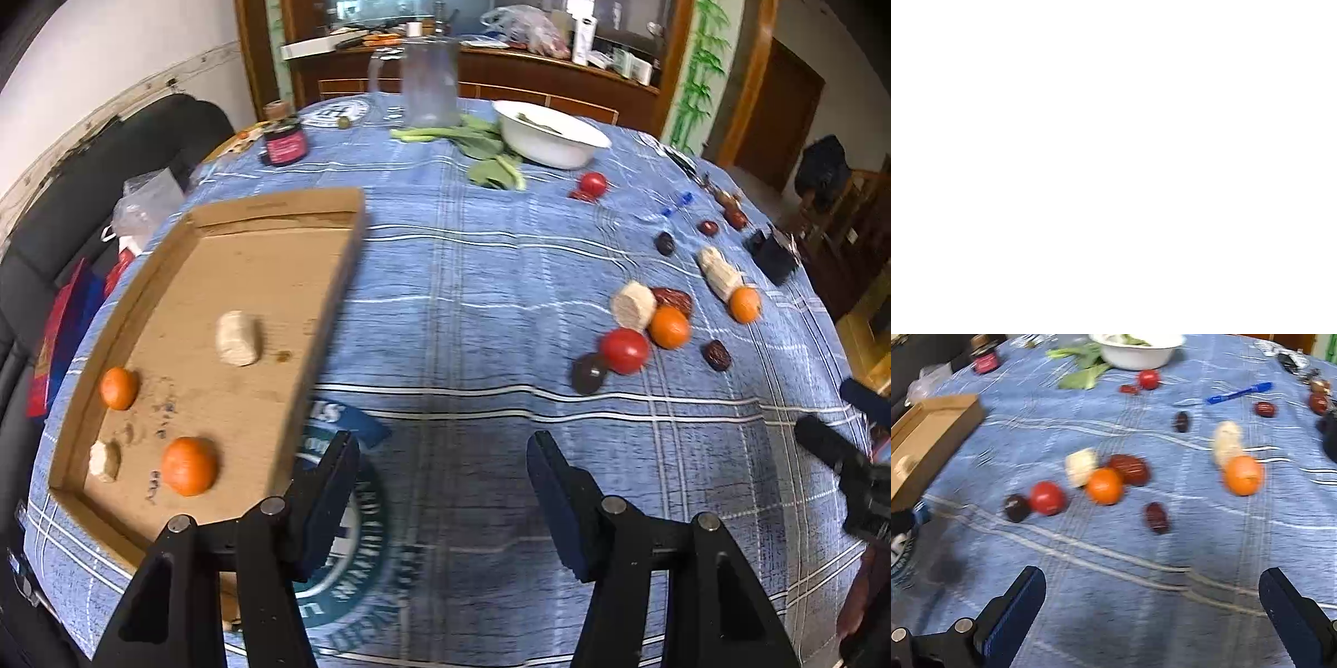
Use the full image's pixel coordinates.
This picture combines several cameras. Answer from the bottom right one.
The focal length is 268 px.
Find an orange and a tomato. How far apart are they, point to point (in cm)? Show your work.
Orange: pixel (1105, 486), depth ~ 22.0 cm
Tomato: pixel (1046, 497), depth ~ 21.3 cm
Offset across the image ~ 5.1 cm
Depth offset = 22.0 - 21.3 = 0.7 cm
Distance = sqrt(offset across the image**2 + depth offset**2) = sqrt(5.1**2 + 0.7**2) = 5.1 cm
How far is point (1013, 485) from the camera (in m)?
0.249
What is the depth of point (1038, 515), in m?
0.228
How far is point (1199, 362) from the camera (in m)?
0.420
